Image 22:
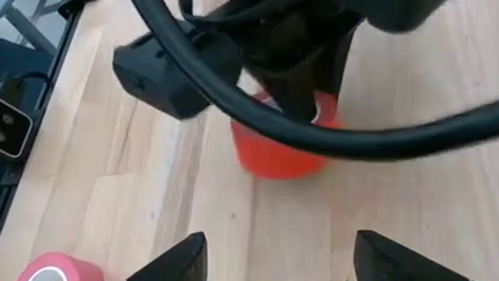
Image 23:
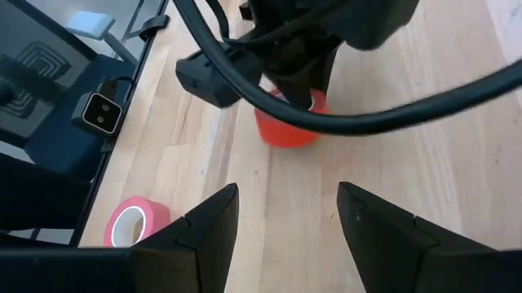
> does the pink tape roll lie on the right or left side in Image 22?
left
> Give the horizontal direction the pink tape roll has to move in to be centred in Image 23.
right
